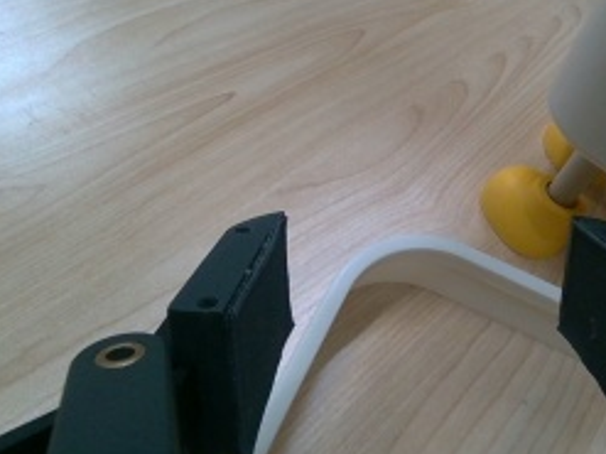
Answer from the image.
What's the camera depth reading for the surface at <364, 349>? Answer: 19.0 centimetres
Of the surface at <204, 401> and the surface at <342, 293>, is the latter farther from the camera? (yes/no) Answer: yes
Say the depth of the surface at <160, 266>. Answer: 19.9 centimetres
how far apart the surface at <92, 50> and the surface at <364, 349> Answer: 18.6 centimetres
